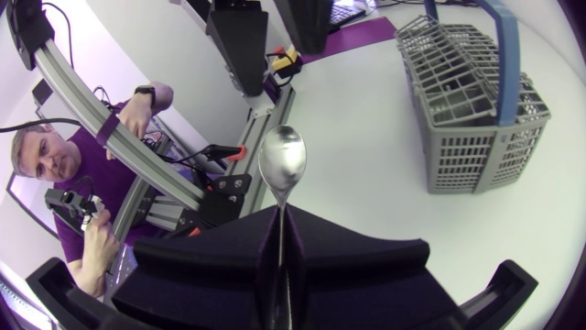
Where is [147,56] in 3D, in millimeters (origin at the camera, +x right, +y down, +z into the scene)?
(-882, -634, 1024)

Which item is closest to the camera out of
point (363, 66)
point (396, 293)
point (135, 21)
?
point (396, 293)

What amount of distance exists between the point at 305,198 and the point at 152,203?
1.449 feet

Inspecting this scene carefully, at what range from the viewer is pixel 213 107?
5.023 feet

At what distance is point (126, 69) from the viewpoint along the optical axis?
0.94 meters

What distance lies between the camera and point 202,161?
5.338ft

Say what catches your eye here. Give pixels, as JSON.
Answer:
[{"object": "blue handle", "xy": [501, 46]}, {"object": "basket", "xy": [475, 101]}]

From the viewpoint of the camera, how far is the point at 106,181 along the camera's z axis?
1.720 ft

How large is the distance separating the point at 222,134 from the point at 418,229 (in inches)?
62.27

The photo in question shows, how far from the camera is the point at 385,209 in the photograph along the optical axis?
232 millimetres

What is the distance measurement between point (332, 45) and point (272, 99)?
35.6cm

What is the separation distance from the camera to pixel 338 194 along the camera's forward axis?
0.28m

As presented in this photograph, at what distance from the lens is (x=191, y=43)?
1294 millimetres

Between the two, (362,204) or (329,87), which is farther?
(329,87)

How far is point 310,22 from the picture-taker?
72mm

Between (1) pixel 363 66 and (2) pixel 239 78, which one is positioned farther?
(1) pixel 363 66

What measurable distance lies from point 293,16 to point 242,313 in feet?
0.31

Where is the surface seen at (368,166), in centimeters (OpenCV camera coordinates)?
(12.2, 1.7, 28.4)
